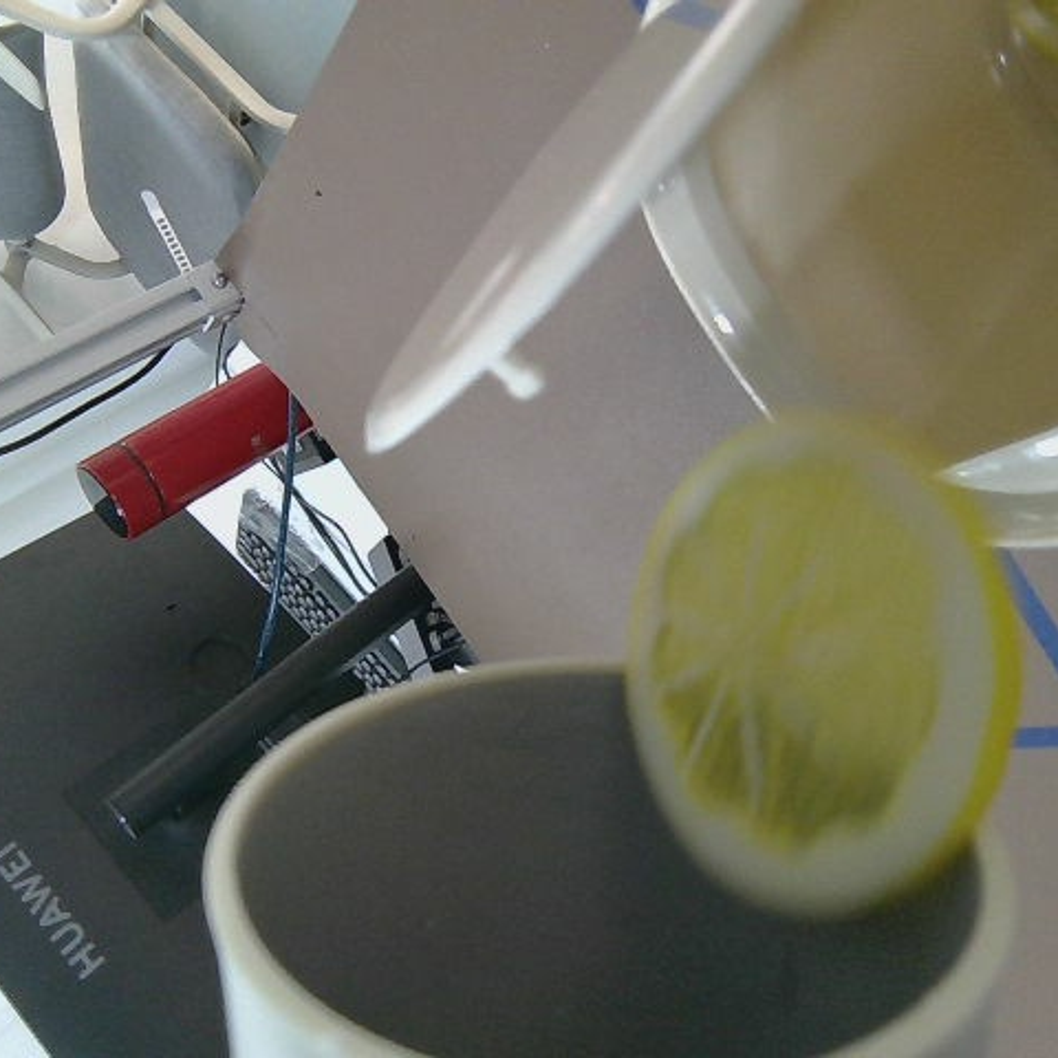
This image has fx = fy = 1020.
If the arm must grab whichever item is horizontally nearer the left edge of the image, which does it take, the cup located at (x=446, y=876) or the lemon located at (x=823, y=660)?
[1] the lemon [2] the cup

2

With a barrier placed midway between the cup located at (x=446, y=876) and the lemon located at (x=823, y=660), which side of it in the image, right or left, would the arm reach to grab the cup located at (x=446, y=876)?
[1] left [2] right

1

